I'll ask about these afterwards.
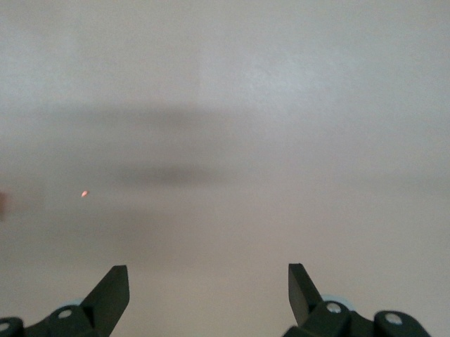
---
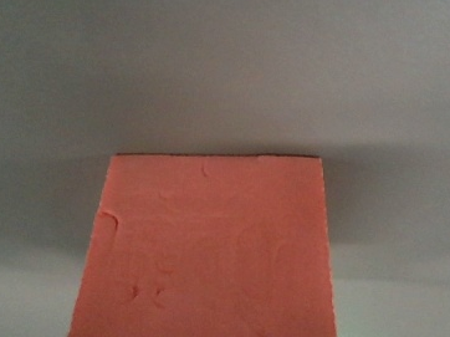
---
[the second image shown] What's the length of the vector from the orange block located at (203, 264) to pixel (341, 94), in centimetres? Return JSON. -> {"estimate_cm": 5.4}
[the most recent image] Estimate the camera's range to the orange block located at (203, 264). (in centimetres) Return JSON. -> {"estimate_cm": 11.7}
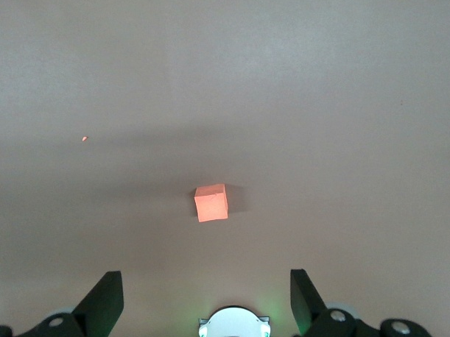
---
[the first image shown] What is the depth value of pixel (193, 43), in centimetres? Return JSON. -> {"estimate_cm": 42.4}
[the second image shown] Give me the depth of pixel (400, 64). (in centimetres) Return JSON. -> {"estimate_cm": 11.2}
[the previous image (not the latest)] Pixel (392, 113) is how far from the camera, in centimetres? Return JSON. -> {"estimate_cm": 12.3}
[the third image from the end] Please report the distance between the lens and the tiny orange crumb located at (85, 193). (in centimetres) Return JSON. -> {"estimate_cm": 49.5}
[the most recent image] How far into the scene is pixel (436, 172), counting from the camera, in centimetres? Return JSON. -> {"estimate_cm": 62.0}
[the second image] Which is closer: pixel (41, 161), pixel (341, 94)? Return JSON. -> {"estimate": "pixel (341, 94)"}
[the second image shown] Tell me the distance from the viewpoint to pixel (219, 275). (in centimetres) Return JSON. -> {"estimate_cm": 11.5}
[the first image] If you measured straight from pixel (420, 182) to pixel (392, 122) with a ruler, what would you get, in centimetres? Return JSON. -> {"estimate_cm": 12.6}
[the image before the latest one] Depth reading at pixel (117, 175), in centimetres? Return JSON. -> {"estimate_cm": 13.5}
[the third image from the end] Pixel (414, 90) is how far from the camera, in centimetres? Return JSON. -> {"estimate_cm": 43.7}
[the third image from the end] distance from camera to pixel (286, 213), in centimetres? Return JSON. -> {"estimate_cm": 49.8}
